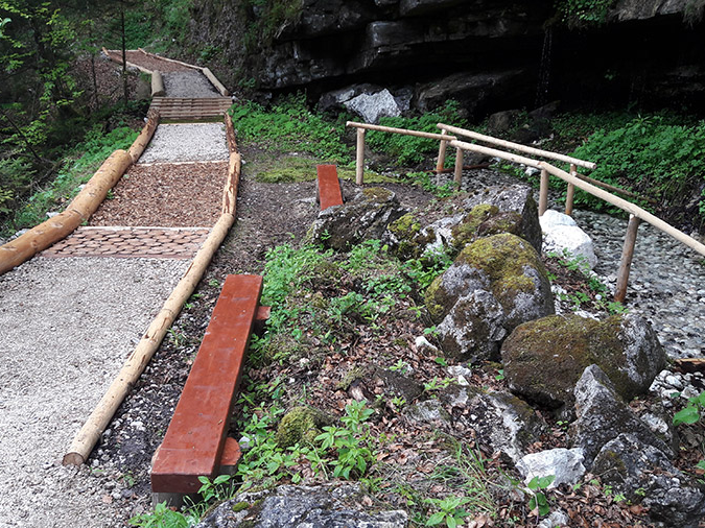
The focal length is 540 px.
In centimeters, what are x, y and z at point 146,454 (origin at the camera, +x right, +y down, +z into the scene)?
(-147, 136, 376)

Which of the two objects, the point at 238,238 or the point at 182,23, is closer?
the point at 238,238

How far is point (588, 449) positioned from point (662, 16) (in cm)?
992

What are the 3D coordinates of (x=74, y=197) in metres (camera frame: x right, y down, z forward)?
(-4.70, -1.12, 8.83)

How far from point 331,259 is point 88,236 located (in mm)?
3819

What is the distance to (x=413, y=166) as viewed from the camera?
1219 centimetres

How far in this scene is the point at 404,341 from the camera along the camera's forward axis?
14.6ft

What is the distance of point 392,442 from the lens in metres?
3.26

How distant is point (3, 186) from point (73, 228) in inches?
127

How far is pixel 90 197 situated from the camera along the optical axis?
8.43 metres

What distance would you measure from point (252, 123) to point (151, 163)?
4329 millimetres

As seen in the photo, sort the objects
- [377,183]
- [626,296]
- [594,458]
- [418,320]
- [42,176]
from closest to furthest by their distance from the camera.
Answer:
[594,458] → [418,320] → [626,296] → [377,183] → [42,176]

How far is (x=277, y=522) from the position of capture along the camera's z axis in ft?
7.40

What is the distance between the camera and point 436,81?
1443 centimetres

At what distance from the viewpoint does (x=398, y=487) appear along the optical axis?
109 inches

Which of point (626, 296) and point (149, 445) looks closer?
point (149, 445)

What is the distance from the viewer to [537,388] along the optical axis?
3.69 m

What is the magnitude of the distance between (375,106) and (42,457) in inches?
500

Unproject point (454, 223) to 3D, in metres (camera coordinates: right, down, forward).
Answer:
(1.13, -0.45, 6.04)

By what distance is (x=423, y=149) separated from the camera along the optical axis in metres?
12.4

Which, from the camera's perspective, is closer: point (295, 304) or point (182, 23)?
point (295, 304)

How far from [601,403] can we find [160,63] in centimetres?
2627

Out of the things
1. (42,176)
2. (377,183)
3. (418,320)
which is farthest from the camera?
(42,176)
